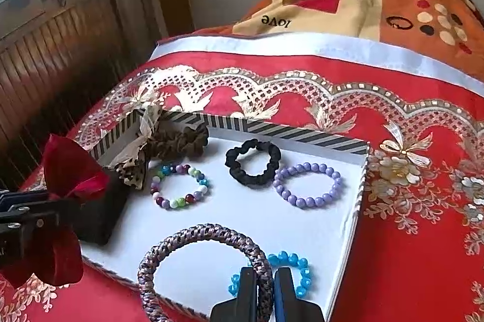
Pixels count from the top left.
Prompt: If a scanner bar swept this photo starting at its right side, which would it pass over sooner, the dark red bow or the black scrunchie?
a. the dark red bow
b. the black scrunchie
Response: b.

Prompt: If the black scrunchie were pushed toward the right edge of the photo, would it get horizontally farther from the dark red bow?
a. yes
b. no
Response: a.

Prompt: With fake shallow focus locked on the nearest part of the scene, which of the black scrunchie or the dark red bow would look softer?
a. the dark red bow
b. the black scrunchie
Response: b.

Prompt: With only the camera's flash lighting them and equally reflective surfaces, which should I tell someone will look brighter, the dark red bow or the black scrunchie?
a. the dark red bow
b. the black scrunchie
Response: a.

